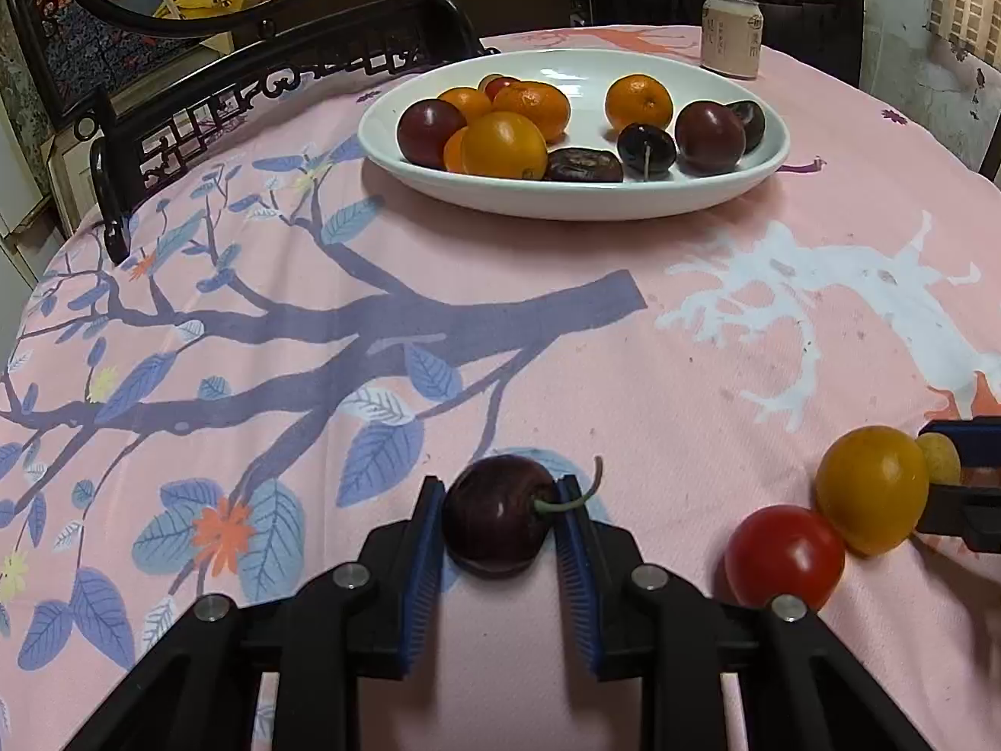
Give your best guess for how wide the dark cherry seen at [497, 525] is. Give it in centimetres. A rough figure will do. Tell me briefly.

Approximately 3 centimetres.

Estimate the camera's range to the drink can seen at [732, 35]. Give it in centimetres. A rough figure will do. Tell me briefly.

Roughly 33 centimetres from the viewpoint.

between the dark cherry seen at [497, 525] and the white plate seen at [757, 179] which is further from camera
Tell me briefly.

The white plate, by depth.

Estimate the camera's range to the pink printed cloth seen at [726, 359]. Give it in centimetres. A rough figure will do. Tell me briefly.

Estimated at 15 centimetres.

